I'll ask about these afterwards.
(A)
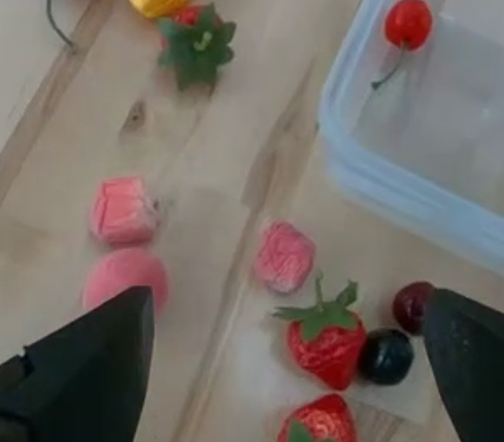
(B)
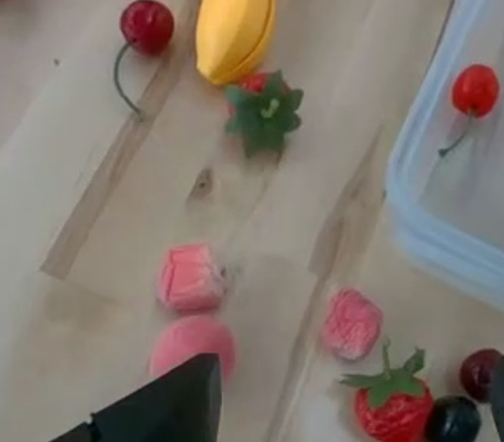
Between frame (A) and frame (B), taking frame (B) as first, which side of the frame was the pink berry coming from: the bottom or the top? the bottom
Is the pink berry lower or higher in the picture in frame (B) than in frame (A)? lower
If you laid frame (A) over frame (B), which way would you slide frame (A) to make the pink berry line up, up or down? down
